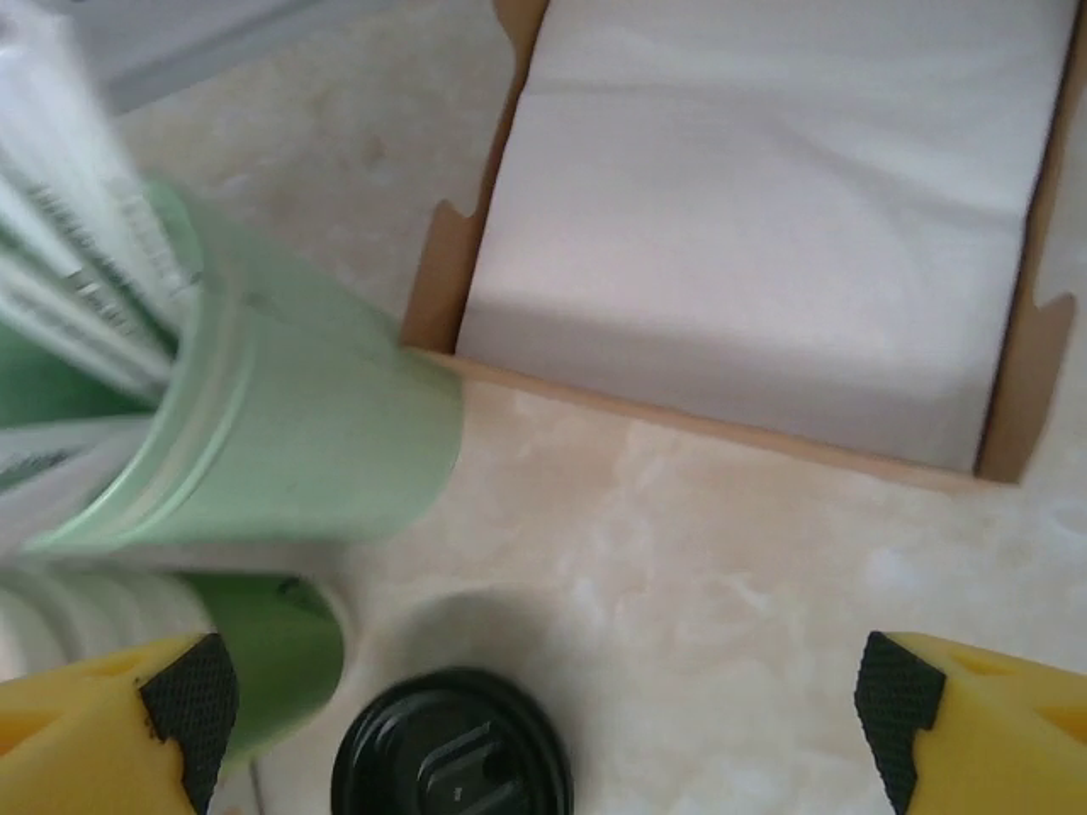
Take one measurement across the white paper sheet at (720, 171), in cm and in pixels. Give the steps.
Real size ≈ 19.9 cm
Opposite edges: (514, 126), (1020, 237)
Size in the image = √((1020 - 514)² + (237 - 126)²) = 518 px
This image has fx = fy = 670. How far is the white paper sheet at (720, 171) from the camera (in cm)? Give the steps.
Distance = focal length · real size / size in the image = 670 · 19.9 / 518 = 25.7 cm
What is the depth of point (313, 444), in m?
0.20
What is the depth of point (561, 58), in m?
0.29
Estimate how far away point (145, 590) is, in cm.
19.8
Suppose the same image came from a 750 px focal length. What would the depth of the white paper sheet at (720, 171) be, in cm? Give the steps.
Distance = focal length · real size / size in the image = 750 · 19.9 / 518 = 28.8 cm
